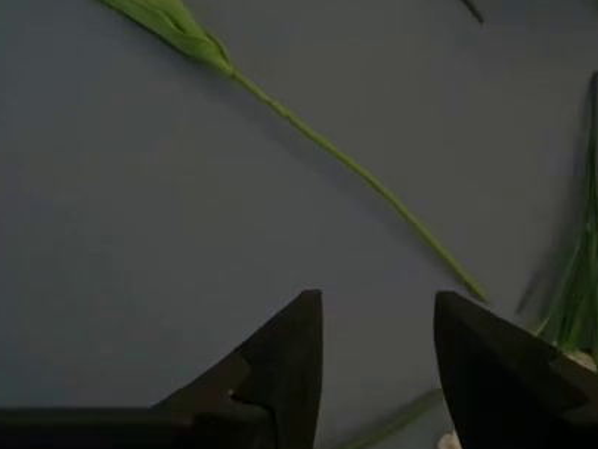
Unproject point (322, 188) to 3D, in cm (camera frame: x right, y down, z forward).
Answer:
(1.3, -1.9, 25.4)

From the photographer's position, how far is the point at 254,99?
0.265 meters

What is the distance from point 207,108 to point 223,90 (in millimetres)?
15

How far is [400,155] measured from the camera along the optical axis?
27.7cm

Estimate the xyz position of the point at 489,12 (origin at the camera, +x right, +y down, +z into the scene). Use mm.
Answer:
(145, -161, 353)

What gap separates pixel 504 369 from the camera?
6.8cm

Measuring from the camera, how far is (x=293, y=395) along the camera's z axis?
6.9 cm

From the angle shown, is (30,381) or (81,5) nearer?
(30,381)

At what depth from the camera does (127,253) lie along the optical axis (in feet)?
0.709

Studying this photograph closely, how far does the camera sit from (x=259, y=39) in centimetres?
28.3

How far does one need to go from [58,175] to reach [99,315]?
0.220ft

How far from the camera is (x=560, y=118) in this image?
0.328m

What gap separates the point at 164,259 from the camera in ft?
0.717

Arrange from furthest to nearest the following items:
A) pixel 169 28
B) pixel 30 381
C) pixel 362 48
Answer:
pixel 362 48 → pixel 169 28 → pixel 30 381

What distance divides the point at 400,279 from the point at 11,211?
180 mm

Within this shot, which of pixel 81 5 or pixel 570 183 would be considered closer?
pixel 81 5

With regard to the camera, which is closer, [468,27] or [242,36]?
[242,36]

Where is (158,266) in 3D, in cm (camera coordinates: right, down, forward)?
(-6.1, 1.9, 21.7)

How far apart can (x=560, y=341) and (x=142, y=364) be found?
0.215 m

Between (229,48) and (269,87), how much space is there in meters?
0.032

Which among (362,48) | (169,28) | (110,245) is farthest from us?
(362,48)

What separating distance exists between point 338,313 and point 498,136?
0.550 ft

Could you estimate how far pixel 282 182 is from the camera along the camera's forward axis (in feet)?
0.818
